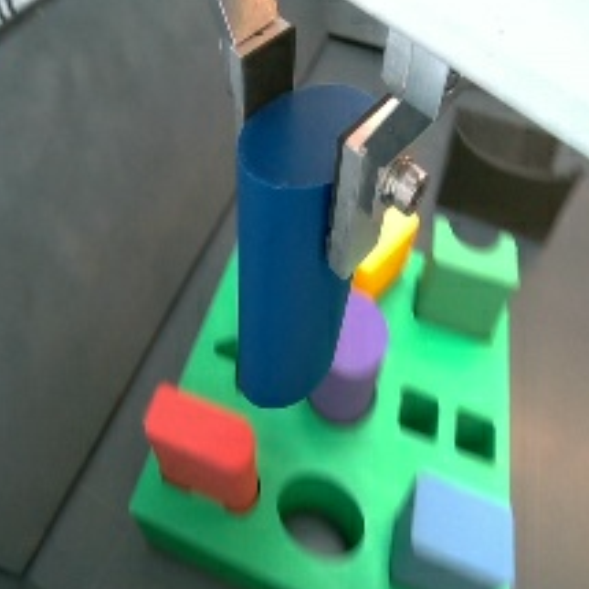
Prompt: Depth-wise, which is further back, pixel 543,532 or pixel 278,193?
Response: Pixel 543,532 is further away.

Prompt: Compare the depth of pixel 379,42 and pixel 404,250. Which is farther?
Response: My answer is pixel 379,42.

Prompt: quick check: pixel 478,72 or pixel 524,163 closer to cam?
Response: Should be pixel 478,72.

Prompt: Along the viewing direction, how far away is pixel 135,154?
Response: Depth: 39.1 centimeters.

